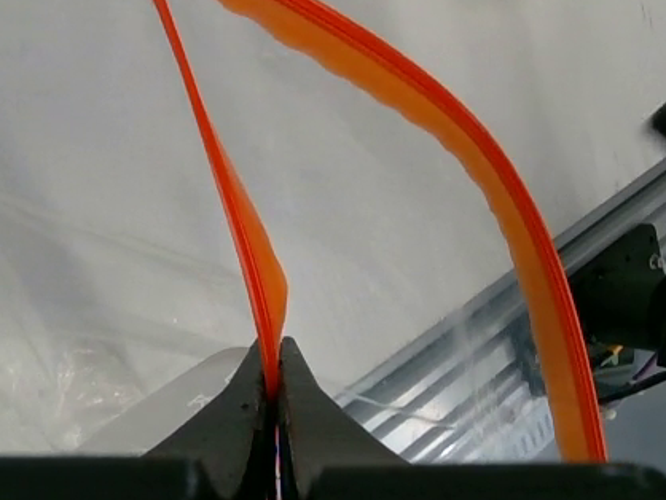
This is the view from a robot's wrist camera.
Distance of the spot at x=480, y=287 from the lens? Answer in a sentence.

The spot at x=480, y=287 sits about 48.2 centimetres away.

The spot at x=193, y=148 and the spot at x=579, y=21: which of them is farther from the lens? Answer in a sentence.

The more distant is the spot at x=579, y=21.

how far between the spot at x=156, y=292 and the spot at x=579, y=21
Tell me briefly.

Around 41.5 centimetres, point to point.

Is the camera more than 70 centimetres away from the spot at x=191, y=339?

no

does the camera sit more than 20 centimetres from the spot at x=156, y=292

yes

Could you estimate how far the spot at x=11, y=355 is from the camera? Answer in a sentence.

I'd say 29.1 centimetres.

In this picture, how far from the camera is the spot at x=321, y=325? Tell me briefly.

Approximately 39.8 centimetres.

